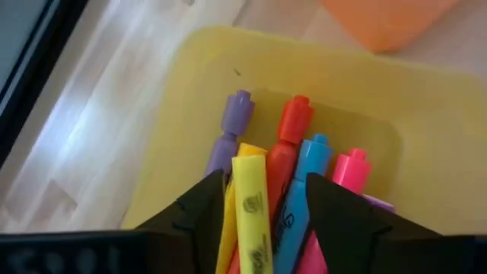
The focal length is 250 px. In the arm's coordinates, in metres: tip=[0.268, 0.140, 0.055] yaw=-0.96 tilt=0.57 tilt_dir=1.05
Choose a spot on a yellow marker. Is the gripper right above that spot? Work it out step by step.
Yellow marker: at (249, 205)
Where the gripper would land: (274, 181)
Gap right in the image: about -0.010 m
Gap up in the image: about -0.011 m
Image right, in the arm's axes = (cos(yaw), sin(yaw)) = (cos(-0.96), sin(-0.96)) = (0.574, -0.819)
Image up, in the arm's axes = (-sin(yaw), cos(yaw)) = (0.819, 0.574)
Move = gap right * image right + gap up * image up = -0.010 * (0.574, -0.819) + (-0.011) * (0.819, 0.574) = (-0.015, 0.002) m
New position = tip + move = (0.268, 0.140) + (-0.015, 0.002) = (0.253, 0.142) m
Distance to move = sqrt((-0.015)^2 + 0.002^2) = 0.015 m
Lined up (within 0.02 m)? 0.015 < 0.02, so yes
